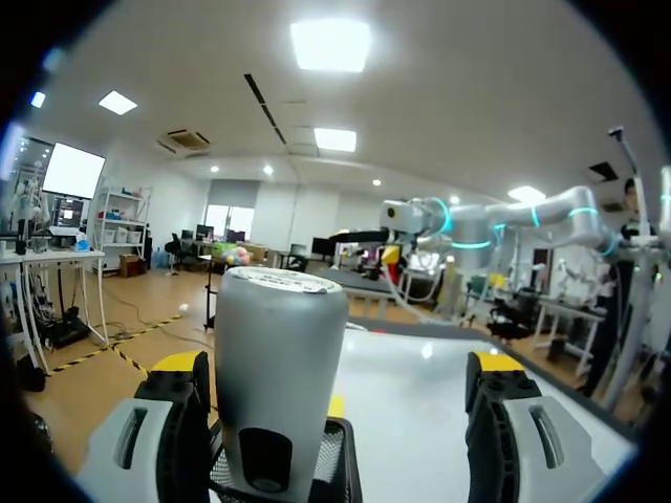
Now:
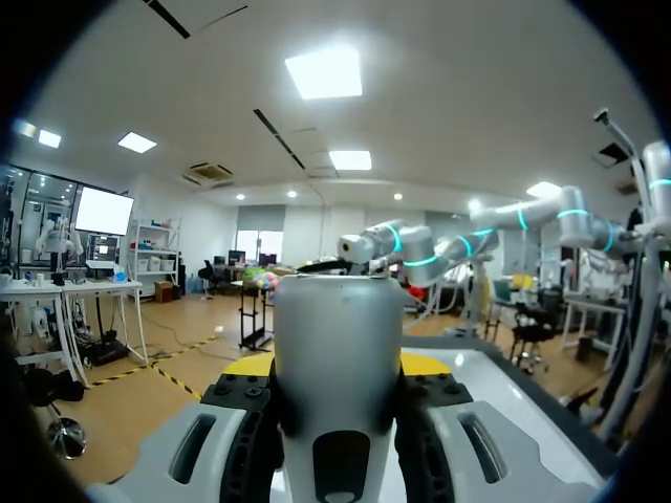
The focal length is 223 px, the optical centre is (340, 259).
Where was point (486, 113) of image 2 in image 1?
[485, 111]
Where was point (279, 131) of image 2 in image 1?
[266, 101]
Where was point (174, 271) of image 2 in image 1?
[141, 244]
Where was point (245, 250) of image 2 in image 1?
[214, 226]
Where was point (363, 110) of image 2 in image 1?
[359, 89]
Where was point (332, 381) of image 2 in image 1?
moved
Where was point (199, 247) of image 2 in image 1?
[168, 220]
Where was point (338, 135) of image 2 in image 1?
[327, 112]
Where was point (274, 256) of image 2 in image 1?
[242, 233]
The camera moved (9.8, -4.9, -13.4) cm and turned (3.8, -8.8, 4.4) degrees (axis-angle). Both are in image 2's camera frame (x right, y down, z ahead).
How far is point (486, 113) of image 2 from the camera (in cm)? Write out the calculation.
In image 1: (485, 111)
Lens distortion: too large to triangulate
Depth by eye ≈ 156.3 cm
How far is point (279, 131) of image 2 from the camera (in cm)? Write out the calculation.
In image 1: (266, 101)
Lens distortion: too large to triangulate
Depth by eye ≈ 240.3 cm
